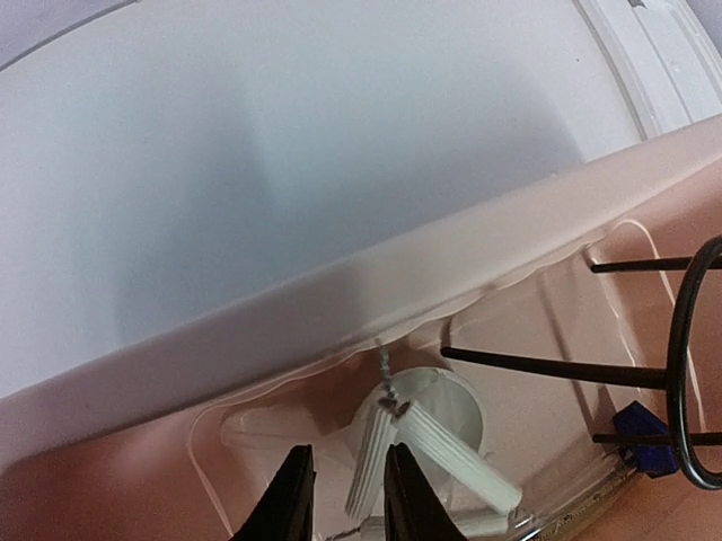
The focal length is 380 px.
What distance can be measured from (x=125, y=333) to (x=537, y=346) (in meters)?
0.23

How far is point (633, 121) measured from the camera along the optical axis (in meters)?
0.24

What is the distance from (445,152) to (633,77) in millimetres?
212

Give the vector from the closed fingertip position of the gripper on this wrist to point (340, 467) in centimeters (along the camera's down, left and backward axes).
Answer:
(5.2, 0.5, -8.6)

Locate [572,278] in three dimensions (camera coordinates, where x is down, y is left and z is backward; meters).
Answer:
(0.009, -0.135, -0.206)

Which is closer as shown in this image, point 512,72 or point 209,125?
point 209,125

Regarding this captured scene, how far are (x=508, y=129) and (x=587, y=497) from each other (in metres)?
0.24

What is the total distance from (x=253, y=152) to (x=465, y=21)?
18.9 cm

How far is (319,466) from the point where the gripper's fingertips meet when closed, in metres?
0.10

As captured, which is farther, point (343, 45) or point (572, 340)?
point (343, 45)

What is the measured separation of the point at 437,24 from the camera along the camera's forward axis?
239mm

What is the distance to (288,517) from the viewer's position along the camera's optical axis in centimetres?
6.3

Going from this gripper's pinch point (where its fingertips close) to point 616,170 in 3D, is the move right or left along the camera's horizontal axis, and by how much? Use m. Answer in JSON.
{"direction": "right", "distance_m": 0.052}

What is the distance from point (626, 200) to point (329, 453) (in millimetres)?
173

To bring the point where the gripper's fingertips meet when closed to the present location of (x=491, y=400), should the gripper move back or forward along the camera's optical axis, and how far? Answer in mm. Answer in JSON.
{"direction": "forward", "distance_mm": 97}

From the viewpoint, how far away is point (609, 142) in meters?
0.23

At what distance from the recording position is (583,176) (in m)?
0.06

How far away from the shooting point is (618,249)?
0.20m

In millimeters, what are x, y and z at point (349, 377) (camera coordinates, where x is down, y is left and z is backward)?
(57, 1, -187)

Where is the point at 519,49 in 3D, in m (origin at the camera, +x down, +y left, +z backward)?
(-0.163, -0.128, -0.241)

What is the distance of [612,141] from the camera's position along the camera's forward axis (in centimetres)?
23.0

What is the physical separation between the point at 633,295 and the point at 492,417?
4.54 inches

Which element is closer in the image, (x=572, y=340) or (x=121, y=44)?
(x=572, y=340)

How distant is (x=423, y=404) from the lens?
0.576 ft

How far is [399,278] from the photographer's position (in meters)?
0.05
